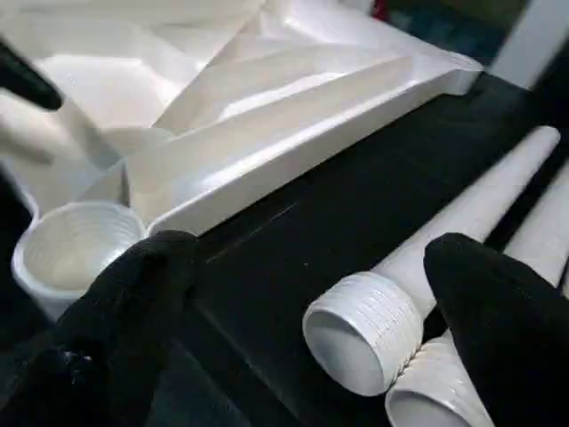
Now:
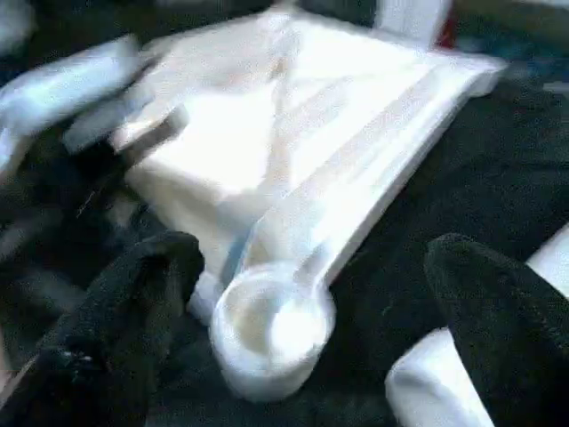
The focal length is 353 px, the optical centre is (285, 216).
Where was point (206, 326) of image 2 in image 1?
hidden
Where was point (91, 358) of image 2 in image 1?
on the gripper
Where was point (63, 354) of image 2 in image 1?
on the gripper
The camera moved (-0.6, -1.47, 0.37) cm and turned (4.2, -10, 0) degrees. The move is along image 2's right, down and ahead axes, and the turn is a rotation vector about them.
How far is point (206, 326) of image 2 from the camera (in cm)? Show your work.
Match in image 1: hidden, so can't triangulate
Depth by eye ≈ 21.3 cm
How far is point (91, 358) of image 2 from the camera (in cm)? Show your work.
Match in image 1: it moves with the camera, so can't triangulate
Depth by eye ≈ 5.6 cm
